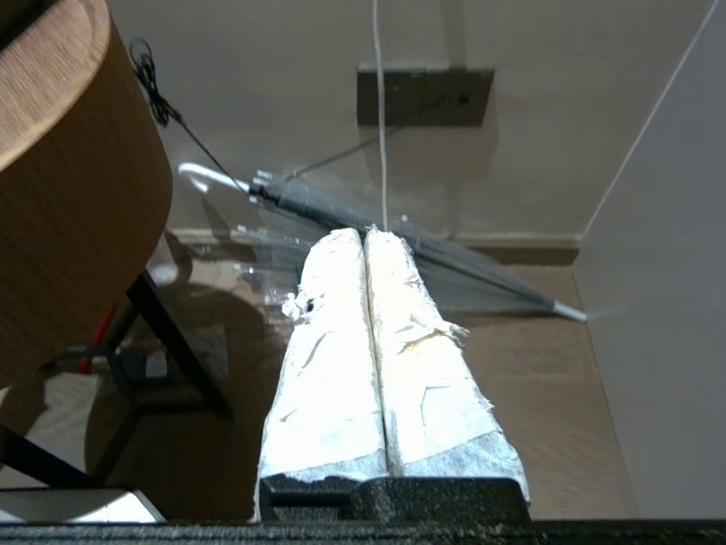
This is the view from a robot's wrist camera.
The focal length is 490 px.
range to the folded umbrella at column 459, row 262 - 82 cm
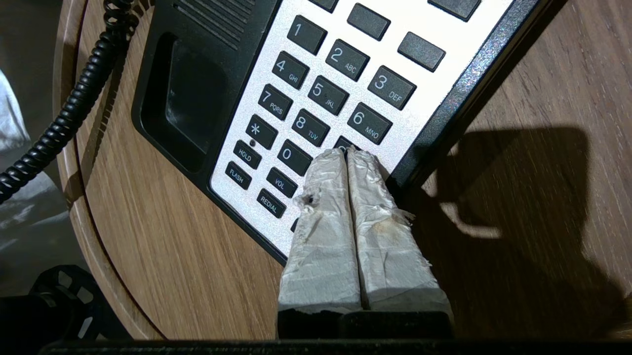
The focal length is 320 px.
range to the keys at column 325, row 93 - 12 cm
